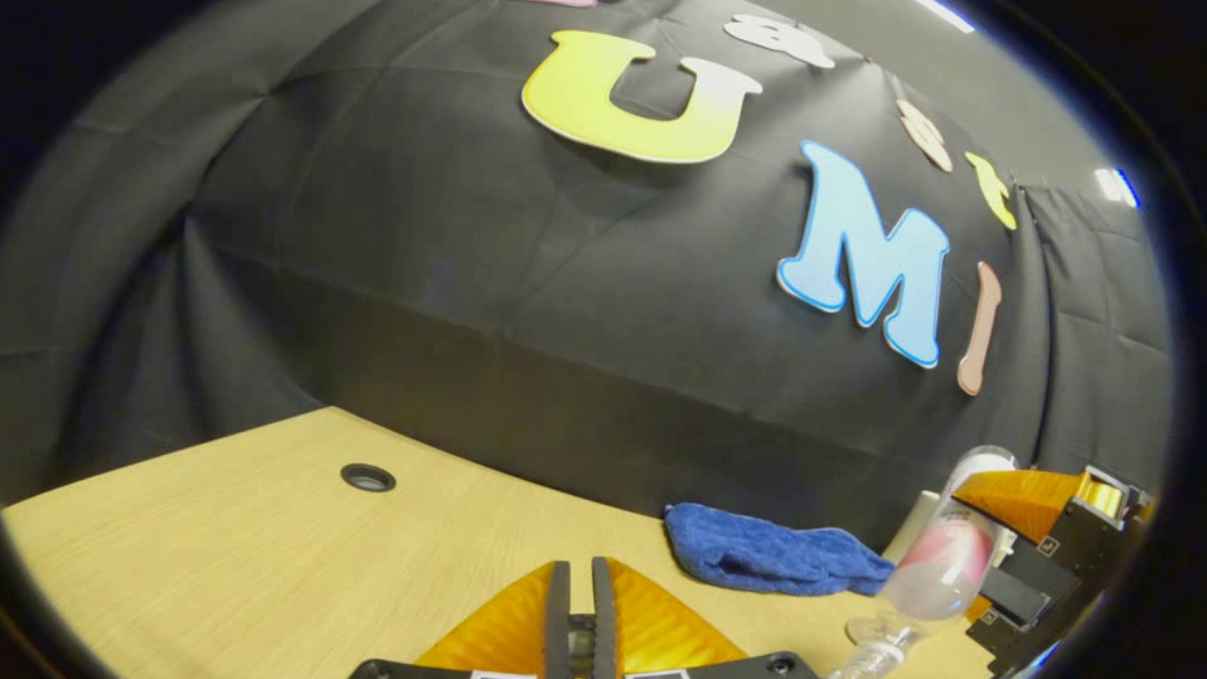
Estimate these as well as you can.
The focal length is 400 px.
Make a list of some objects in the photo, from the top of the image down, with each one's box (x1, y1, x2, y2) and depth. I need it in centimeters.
blue letter M: [776, 140, 950, 369], 45.0 cm
blue cloth: [664, 504, 895, 596], 37.0 cm

